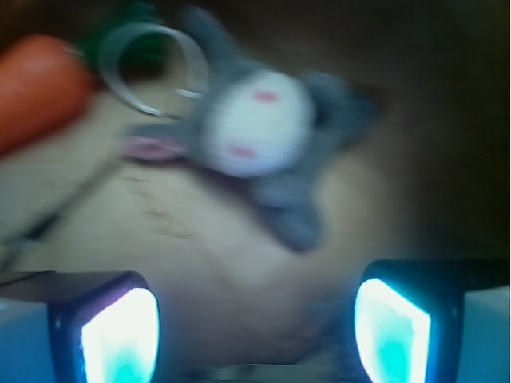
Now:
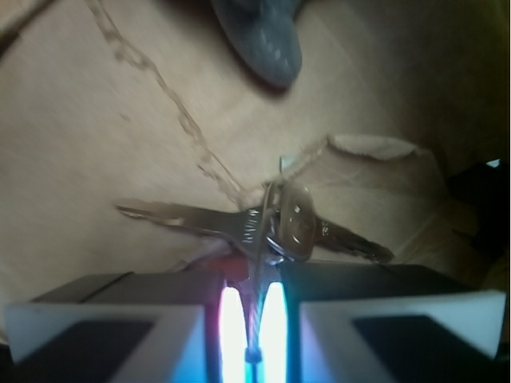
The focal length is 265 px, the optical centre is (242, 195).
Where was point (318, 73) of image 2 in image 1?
[339, 221]
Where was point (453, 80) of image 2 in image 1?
[463, 218]
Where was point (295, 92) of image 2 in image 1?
[321, 242]
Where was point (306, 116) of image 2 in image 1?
[334, 262]
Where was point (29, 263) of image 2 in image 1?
out of view
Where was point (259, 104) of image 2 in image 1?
[290, 257]
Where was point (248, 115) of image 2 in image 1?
[281, 268]
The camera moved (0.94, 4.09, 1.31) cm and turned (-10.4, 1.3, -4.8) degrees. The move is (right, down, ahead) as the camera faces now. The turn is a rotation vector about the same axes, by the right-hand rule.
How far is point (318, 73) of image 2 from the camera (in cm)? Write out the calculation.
In image 1: (339, 221)
Lens distortion: small
Without the rotation = (339, 221) rotated by (10.4, -1.3, 4.8) degrees = (331, 180)
Parallax in y = 180 - 73 = 107 px
Pixels from centre = 180 - 195 = -15 px
Depth = (focal length * move down - pixels from centre * move ahead) / parallax = (265 * 4.09 - (-15) * 1.31) / 107 = (1083.85 - (-19.65)) / 107 = 1103.5 / 107 = 10.3 cm
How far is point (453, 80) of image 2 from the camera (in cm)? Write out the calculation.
In image 1: (463, 218)
Lens distortion: too large to triangulate
Depth by eye ≈ 9.1 cm
